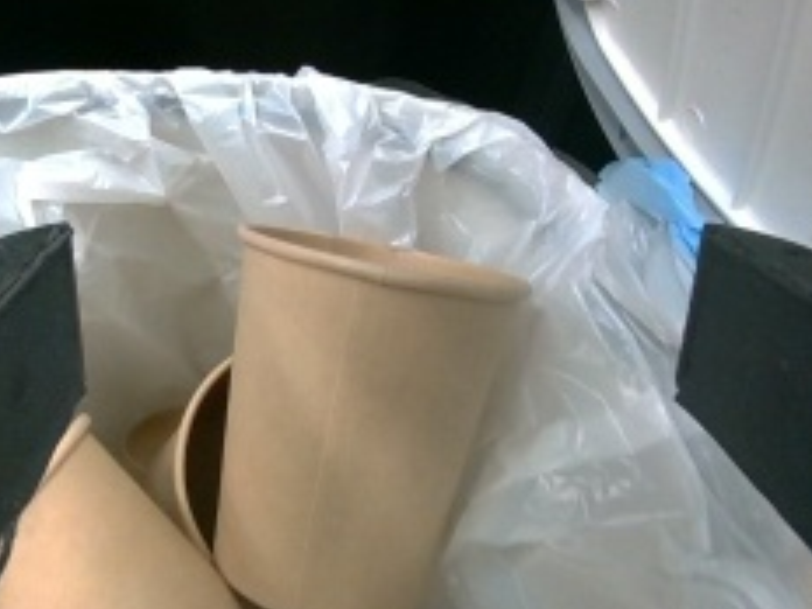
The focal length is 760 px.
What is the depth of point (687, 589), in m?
0.142
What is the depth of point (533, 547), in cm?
16.5
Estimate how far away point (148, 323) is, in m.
0.249
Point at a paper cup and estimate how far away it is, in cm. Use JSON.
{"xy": [376, 327], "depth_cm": 15.6}
